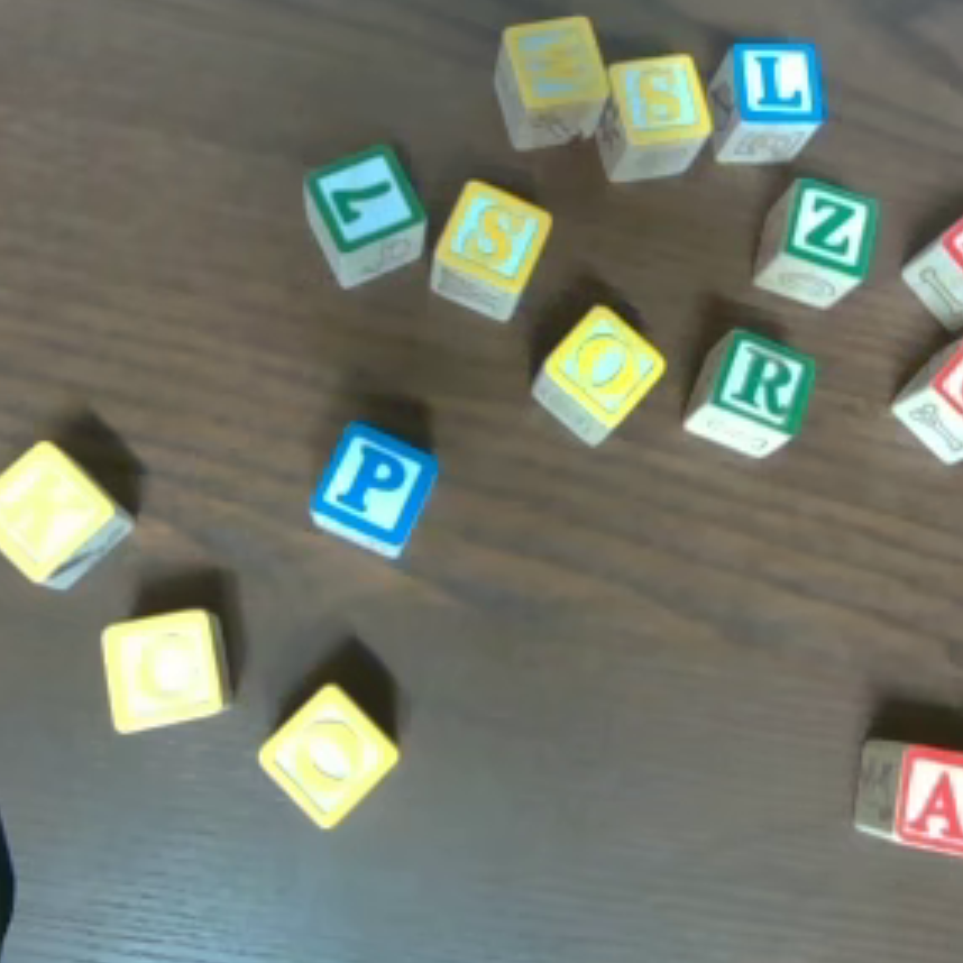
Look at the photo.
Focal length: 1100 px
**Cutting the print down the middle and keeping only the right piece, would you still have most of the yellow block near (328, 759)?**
no

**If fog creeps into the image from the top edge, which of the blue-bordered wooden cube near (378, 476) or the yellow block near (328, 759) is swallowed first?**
the blue-bordered wooden cube

